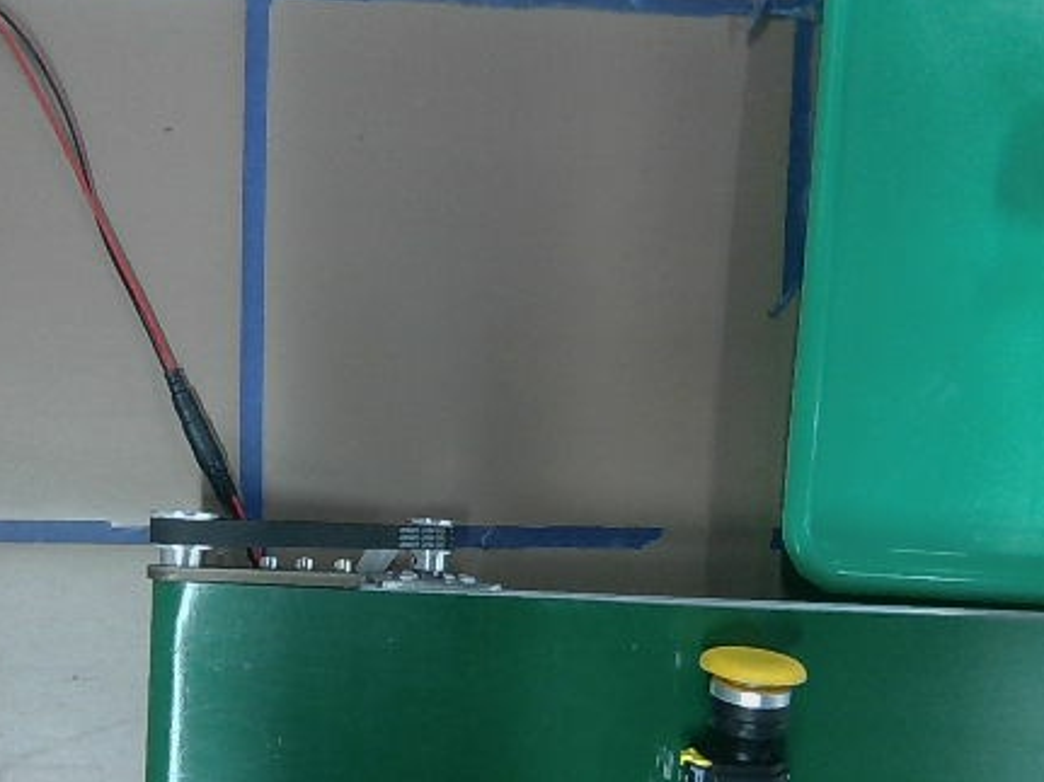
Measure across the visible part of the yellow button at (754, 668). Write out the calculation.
Actual size: about 3.8 cm
Endpoints: (703, 668), (805, 668)
Size in pixels = 805 - 703 = 102 px
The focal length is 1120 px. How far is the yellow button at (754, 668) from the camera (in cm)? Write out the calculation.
Depth = focal length * actual size / size in pixels = 1120 * 3.8 / 102 = 41.7 cm
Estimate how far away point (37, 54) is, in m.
0.480
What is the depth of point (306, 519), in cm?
50.0
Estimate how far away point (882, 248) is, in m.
0.508
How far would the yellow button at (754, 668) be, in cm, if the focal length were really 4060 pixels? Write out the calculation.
Depth = focal length * actual size / size in pixels = 4060 * 3.8 / 102 = 151.3 cm
